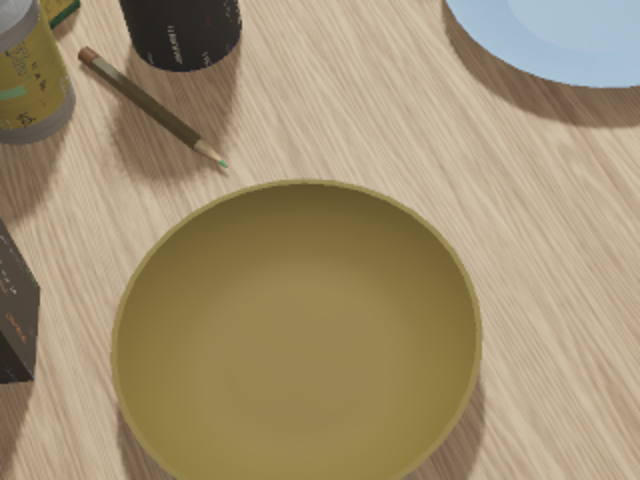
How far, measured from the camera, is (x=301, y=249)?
580 mm

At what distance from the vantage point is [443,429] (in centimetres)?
50.0

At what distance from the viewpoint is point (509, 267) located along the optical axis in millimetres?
575

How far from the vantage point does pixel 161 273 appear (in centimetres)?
56.1
